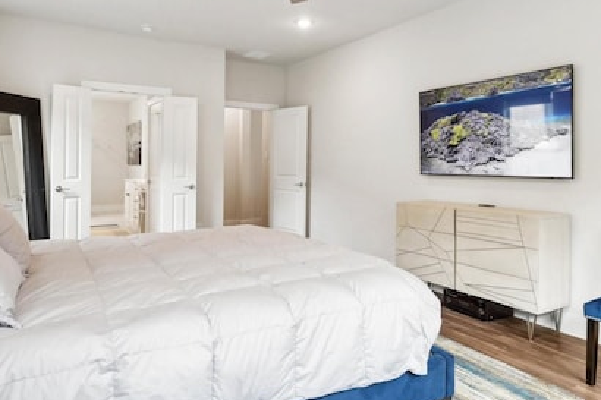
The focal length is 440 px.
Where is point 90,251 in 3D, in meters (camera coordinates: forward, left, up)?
(2.53, 1.19, -0.28)

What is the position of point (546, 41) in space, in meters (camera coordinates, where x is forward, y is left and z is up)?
(3.17, -1.85, 1.20)

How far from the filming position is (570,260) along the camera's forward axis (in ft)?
10.3

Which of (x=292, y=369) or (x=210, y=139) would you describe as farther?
(x=210, y=139)

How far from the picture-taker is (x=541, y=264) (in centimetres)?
299

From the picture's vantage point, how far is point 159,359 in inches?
56.0

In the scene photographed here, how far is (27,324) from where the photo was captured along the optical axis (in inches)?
56.6

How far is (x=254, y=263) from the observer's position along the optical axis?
221 cm

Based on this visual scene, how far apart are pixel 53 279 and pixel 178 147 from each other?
135 inches

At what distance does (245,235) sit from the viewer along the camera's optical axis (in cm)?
293

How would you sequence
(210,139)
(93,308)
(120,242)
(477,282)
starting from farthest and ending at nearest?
(210,139) → (477,282) → (120,242) → (93,308)

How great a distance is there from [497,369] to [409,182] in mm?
2113

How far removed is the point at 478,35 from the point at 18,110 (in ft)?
14.3

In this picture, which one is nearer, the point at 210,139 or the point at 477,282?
the point at 477,282

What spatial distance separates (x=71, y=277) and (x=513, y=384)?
2.34 metres

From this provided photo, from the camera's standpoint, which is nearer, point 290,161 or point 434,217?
point 434,217

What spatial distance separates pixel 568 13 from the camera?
3.01 meters

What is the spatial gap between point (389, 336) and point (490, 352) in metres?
1.48

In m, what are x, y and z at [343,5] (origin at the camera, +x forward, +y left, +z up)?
(3.86, -0.40, 1.80)

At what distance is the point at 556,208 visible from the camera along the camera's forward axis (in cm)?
320

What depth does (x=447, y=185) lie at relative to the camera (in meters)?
4.01

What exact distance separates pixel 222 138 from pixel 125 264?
3.58 metres

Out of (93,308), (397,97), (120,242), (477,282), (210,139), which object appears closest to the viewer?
(93,308)
